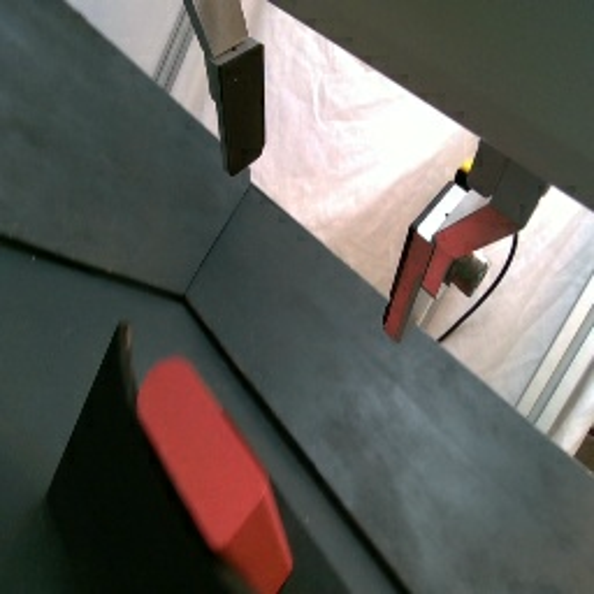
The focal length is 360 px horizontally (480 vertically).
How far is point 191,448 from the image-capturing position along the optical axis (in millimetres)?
133

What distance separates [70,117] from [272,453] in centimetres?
32.0

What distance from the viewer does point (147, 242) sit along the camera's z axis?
1.394 feet

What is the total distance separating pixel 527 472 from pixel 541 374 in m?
0.15

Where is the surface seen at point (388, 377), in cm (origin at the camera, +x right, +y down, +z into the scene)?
(11.0, 6.5, 40.4)

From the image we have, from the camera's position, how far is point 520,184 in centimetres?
8.0

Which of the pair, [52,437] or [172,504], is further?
[52,437]

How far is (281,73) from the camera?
0.71 m

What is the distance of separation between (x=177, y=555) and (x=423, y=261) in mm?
113

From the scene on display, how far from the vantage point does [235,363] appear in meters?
0.41

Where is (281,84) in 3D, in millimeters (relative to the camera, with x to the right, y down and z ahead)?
(-16, -314, 705)

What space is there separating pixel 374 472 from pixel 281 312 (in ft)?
0.60

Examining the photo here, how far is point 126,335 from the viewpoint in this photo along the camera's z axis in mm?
164

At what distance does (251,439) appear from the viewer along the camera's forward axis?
33.1 cm

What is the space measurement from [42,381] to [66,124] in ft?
0.74

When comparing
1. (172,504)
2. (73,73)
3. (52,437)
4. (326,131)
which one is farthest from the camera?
(326,131)

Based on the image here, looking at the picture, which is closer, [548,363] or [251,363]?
[251,363]

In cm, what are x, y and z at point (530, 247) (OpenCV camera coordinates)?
(32.7, -5.3, 49.0)

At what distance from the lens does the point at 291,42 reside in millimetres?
714

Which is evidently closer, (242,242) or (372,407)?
(372,407)

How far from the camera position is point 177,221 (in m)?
0.47

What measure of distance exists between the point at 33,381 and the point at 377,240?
1.564ft

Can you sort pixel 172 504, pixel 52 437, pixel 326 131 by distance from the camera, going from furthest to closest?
pixel 326 131
pixel 52 437
pixel 172 504
